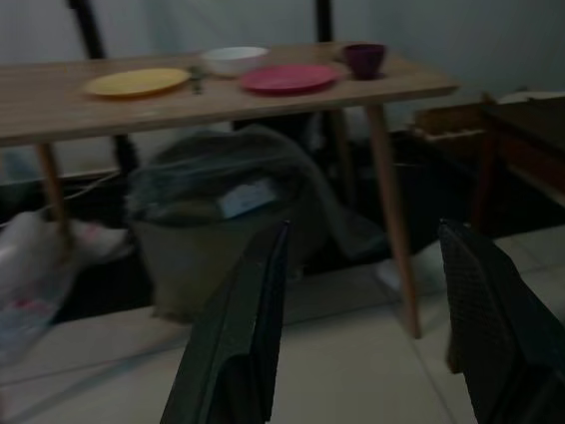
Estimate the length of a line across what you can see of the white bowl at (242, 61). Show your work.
True size ≈ 12.5 cm
Edges: (205, 61), (264, 61)
Size in pixels = 264 - 205 = 59 px
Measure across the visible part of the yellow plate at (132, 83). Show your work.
True size ≈ 20.0 cm
Edges: (85, 90), (189, 75)
Size in pixels = √((189 - 85)² + (90 - 75)²) = 105 px
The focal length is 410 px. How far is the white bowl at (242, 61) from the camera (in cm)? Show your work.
Distance from the camera = focal length · true size / size in pixels = 410 · 12.5 / 59 = 86.9 cm
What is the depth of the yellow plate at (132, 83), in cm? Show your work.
Distance from the camera = focal length · true size / size in pixels = 410 · 20.0 / 105 = 78.1 cm
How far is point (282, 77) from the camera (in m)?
0.797
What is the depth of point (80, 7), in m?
1.333
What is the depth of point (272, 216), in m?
0.938
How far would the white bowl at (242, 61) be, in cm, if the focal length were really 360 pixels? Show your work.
Distance from the camera = focal length · true size / size in pixels = 360 · 12.5 / 59 = 76.3 cm
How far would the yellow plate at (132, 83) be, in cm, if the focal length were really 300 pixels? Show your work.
Distance from the camera = focal length · true size / size in pixels = 300 · 20.0 / 105 = 57.1 cm
